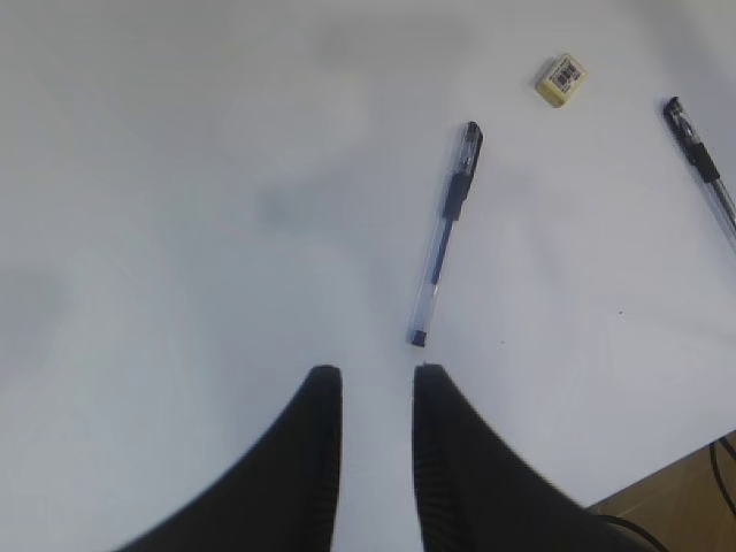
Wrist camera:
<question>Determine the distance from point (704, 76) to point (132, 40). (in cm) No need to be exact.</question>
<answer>It's about 41 centimeters.</answer>
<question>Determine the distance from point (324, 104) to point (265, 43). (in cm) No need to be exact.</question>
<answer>It's about 5 centimeters.</answer>
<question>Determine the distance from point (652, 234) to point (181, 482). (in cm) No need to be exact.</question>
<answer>It's about 34 centimeters.</answer>
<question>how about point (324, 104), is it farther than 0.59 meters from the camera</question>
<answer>no</answer>
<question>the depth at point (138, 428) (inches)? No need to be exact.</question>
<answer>Close to 11 inches.</answer>
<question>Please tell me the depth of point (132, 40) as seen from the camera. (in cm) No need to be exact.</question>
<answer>Estimated at 32 centimeters.</answer>
